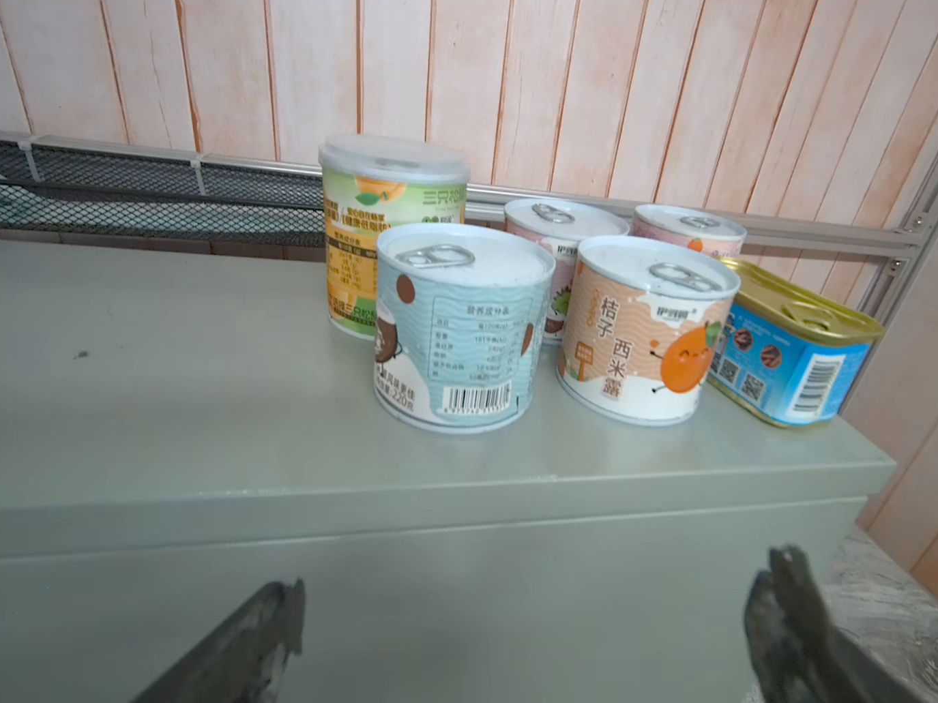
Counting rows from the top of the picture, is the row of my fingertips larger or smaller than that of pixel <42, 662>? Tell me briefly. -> The row number is smaller for the fingertips.
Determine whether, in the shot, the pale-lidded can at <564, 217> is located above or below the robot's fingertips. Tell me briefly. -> In the shot, the pale-lidded can at <564, 217> is above the robot's fingertips.
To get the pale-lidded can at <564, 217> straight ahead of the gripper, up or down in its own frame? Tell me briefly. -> It's up.
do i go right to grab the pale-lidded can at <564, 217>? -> Yes.
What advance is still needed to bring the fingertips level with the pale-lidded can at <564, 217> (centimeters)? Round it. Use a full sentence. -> For the fingertips to be even with the pale-lidded can at <564, 217>, the arm must advance 22 centimeters.
